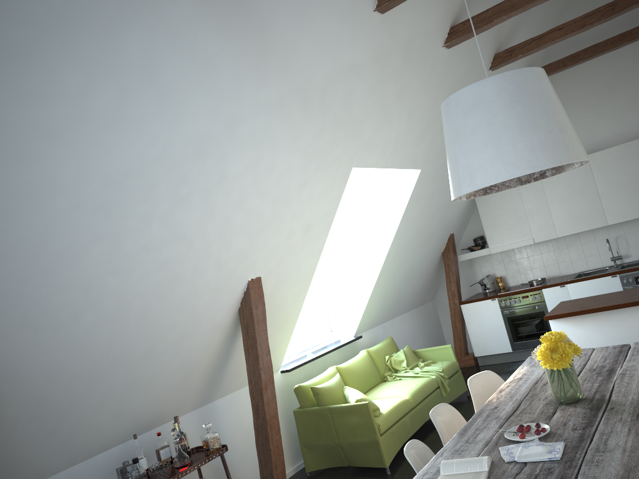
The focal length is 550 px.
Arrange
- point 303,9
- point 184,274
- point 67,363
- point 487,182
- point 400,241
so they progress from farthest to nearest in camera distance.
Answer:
1. point 400,241
2. point 184,274
3. point 303,9
4. point 67,363
5. point 487,182

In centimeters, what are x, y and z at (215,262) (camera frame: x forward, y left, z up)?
(388, 73, -16)

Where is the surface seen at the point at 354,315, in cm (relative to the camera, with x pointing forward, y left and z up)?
(660, -42, -91)

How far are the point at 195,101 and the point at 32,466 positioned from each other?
2.41 meters

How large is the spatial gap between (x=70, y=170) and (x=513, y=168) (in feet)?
6.88

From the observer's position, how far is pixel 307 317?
27892 millimetres

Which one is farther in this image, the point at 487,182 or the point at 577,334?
the point at 577,334

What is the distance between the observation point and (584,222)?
6.94 metres

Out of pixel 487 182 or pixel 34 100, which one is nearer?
pixel 34 100

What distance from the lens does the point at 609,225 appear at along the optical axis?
720 cm

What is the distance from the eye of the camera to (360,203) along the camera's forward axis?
21.1 feet

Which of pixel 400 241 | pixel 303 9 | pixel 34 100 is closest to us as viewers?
pixel 34 100

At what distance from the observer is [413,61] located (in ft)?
15.7

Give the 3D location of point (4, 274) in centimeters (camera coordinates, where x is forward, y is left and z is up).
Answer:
(264, 150, -17)

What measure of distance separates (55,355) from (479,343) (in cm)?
581

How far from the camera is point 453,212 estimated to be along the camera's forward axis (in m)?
7.48

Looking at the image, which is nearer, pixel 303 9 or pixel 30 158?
pixel 30 158

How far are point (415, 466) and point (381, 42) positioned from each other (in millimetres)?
3057

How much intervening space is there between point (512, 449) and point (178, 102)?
2377mm

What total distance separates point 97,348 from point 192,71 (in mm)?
1738

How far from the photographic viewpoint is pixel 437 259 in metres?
7.87

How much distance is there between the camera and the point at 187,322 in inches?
155

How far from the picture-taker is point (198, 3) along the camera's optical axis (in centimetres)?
280
